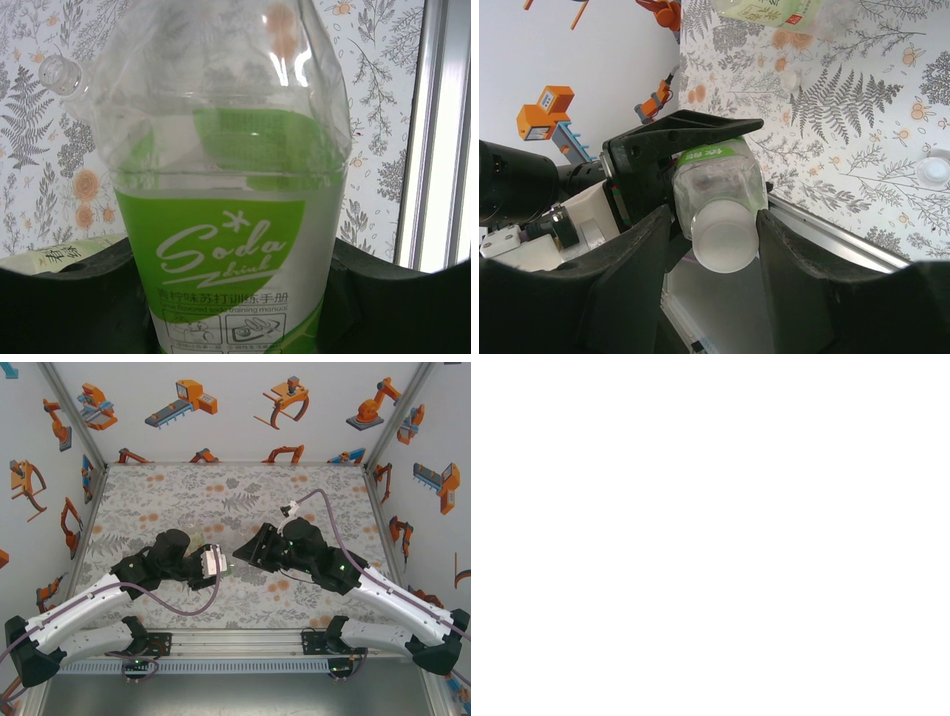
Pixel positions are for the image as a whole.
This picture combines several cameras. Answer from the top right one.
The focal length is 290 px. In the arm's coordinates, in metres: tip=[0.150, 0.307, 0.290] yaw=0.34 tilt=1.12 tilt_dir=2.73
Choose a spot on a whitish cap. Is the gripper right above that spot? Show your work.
Whitish cap: pixel (725, 239)
Where the gripper would land: (712, 213)
Offset right in the picture ≈ 0.018 m
Offset up in the picture ≈ -0.007 m
Picture right, in the arm's axes = (cos(yaw), sin(yaw)) = (cos(0.34), sin(0.34)) = (0.943, 0.333)
Picture up, in the arm's axes = (-sin(yaw), cos(yaw)) = (-0.333, 0.943)
Move = offset right · picture right + offset up · picture up = 0.018 · (0.943, 0.333) + (-0.007) · (-0.333, 0.943) = (0.019, -0.001) m
New position = tip + move = (0.150, 0.307) + (0.019, -0.001) = (0.169, 0.306) m
Length of the move = √(0.019² + (-0.001)²) = 0.019 m
Lined up (within 0.02 m)? 0.019 < 0.02, so yes
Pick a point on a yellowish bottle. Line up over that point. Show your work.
Yellowish bottle: pixel (773, 11)
Where the gripper would land: (712, 213)
Offset right in the picture ≈ -0.109 m (measured in the arm's xy plane; from this camera angle, the point appears right of the landing spot)
Offset up in the picture ≈ 0.150 m
Picture right, in the arm's axes = (cos(yaw), sin(yaw)) = (cos(0.34), sin(0.34)) = (0.943, 0.333)
Picture up, in the arm's axes = (-sin(yaw), cos(yaw)) = (-0.333, 0.943)
Move = offset right · picture right + offset up · picture up = -0.109 · (0.943, 0.333) + 0.150 · (-0.333, 0.943) = (-0.153, 0.105) m
New position = tip + move = (0.150, 0.307) + (-0.153, 0.105) = (-0.003, 0.412) m
Length of the move = √((-0.153)² + 0.105²) = 0.186 m
Lined up before moving (within 0.02 m)? 0.186 ≥ 0.02, so no
